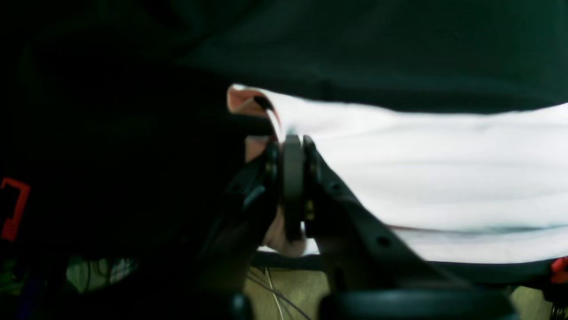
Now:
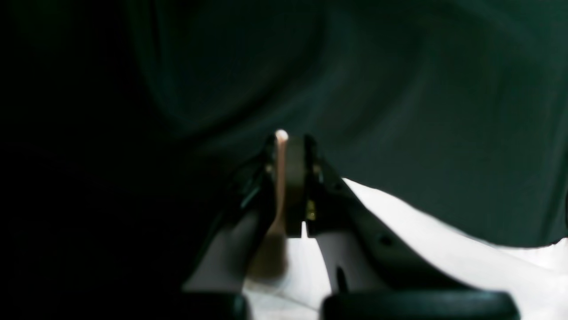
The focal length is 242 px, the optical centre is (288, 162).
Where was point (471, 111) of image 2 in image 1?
out of view
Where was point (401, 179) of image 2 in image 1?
[404, 39]
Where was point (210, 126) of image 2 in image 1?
[211, 18]
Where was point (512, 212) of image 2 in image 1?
[539, 53]
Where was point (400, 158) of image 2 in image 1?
[398, 20]
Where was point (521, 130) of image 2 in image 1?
out of view
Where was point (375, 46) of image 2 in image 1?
out of view
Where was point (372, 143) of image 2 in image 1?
[365, 12]
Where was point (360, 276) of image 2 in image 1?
on the gripper
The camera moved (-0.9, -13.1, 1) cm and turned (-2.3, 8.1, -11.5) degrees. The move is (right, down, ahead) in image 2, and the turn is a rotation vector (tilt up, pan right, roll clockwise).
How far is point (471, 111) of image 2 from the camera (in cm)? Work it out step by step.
Match in image 1: out of view, so can't triangulate
Depth ≈ 26.8 cm
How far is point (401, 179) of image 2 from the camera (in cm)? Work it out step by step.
Match in image 1: (404, 39)
Lens distortion: small
Corrected for the turn = (404, 39) rotated by (2.3, -8.1, 11.5) degrees = (388, 56)
Parallax in y = 56 - 179 = -123 px
Pixels from centre = 56 - 162 = -106 px
Depth = (focal length × move down - pixels from centre × move ahead) / parallax = (242 × (-13.1) - (-106) × 1) / (-123) = (-3170.2 - (-106)) / (-123) = -3064.2 / (-123) = 24.9 cm
